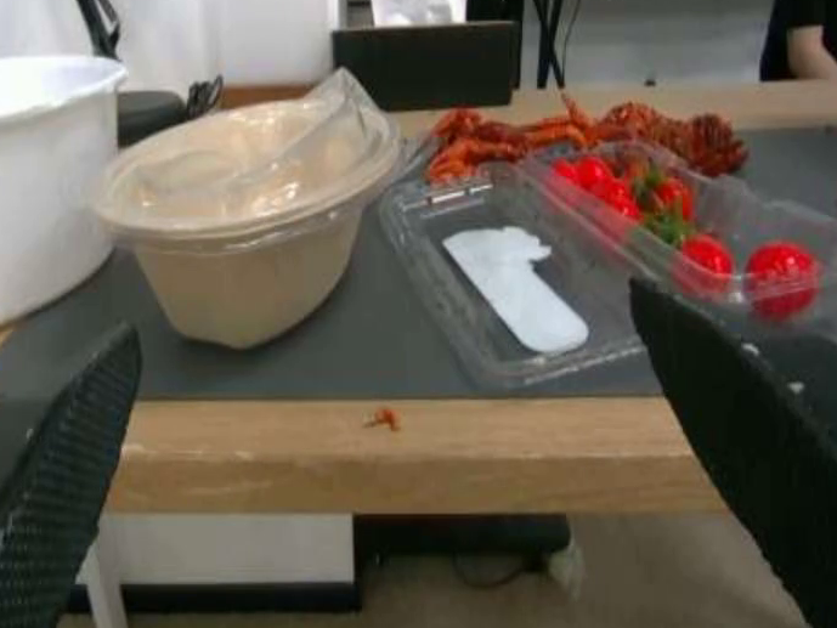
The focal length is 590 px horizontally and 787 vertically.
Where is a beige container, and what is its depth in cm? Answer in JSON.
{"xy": [248, 202], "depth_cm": 25.6}
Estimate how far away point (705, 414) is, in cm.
9.4
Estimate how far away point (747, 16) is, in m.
2.760
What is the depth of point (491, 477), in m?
0.240
